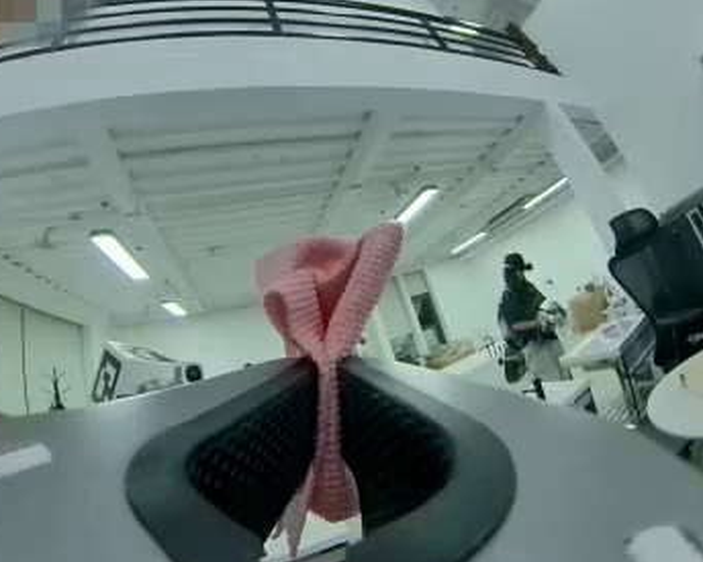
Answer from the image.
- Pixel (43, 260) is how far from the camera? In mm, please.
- about 2497 mm
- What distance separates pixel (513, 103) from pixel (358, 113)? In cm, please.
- about 135.8 cm
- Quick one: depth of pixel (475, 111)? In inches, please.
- about 82.9 in
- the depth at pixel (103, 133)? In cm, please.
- about 133.2 cm
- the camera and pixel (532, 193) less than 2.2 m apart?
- no
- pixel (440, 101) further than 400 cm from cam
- no
